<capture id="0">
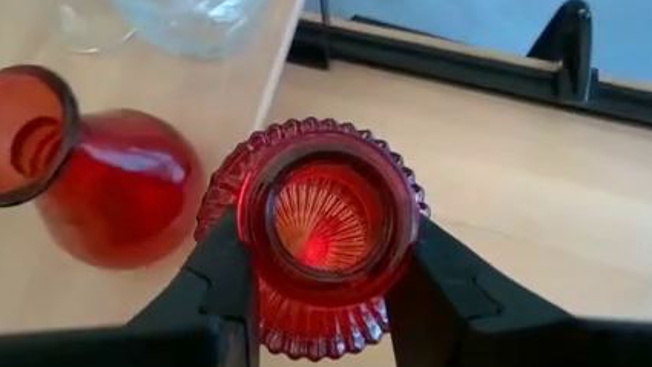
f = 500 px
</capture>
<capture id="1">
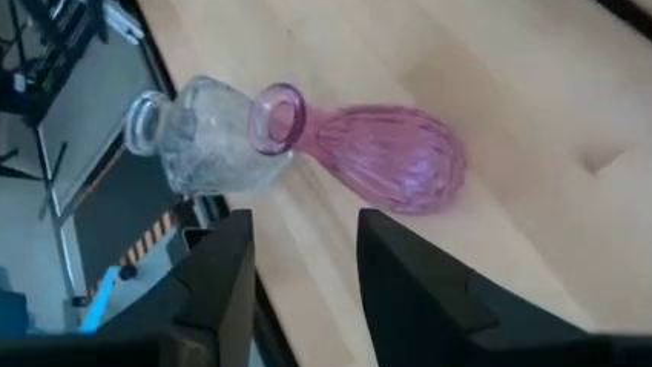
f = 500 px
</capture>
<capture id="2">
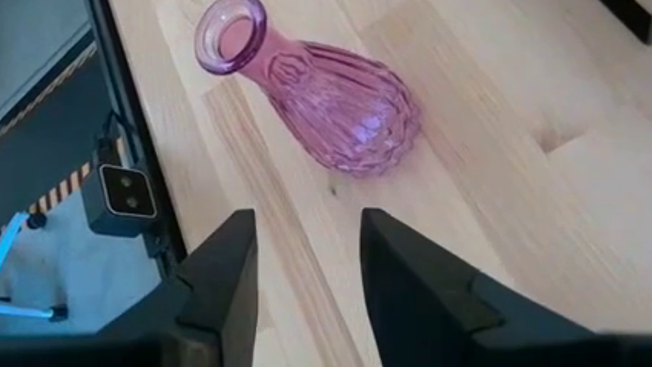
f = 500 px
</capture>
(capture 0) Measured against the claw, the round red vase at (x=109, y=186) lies left.
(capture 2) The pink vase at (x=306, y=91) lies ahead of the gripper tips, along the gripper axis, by 0.13 metres.
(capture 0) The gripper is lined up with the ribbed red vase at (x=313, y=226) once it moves 0.00 metres to the left and 0.01 metres up.
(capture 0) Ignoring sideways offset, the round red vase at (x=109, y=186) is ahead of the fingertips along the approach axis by 0.05 metres.
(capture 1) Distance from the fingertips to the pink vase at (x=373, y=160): 0.17 metres.
